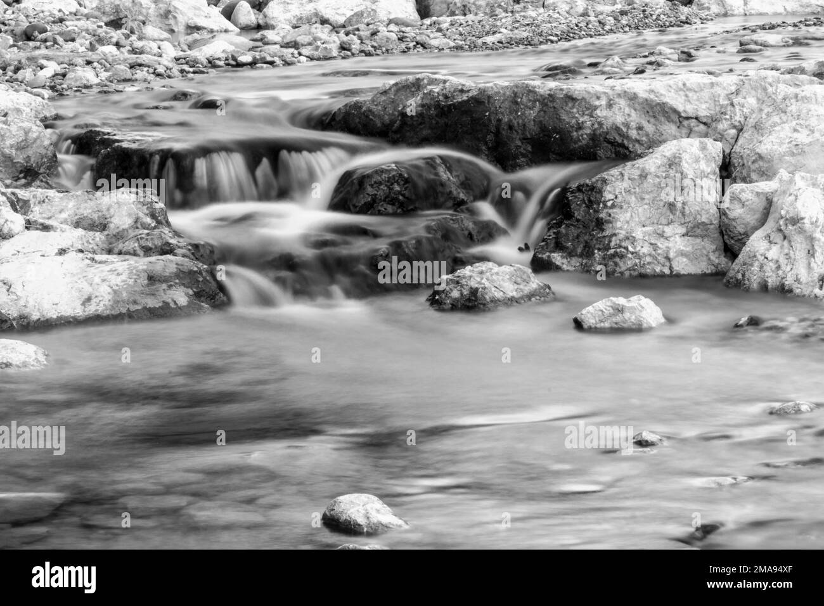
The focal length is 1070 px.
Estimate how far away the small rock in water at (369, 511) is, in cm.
482.4
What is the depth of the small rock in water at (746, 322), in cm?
891.4
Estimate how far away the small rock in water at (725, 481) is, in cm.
538.7
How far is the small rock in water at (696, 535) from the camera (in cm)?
462.9
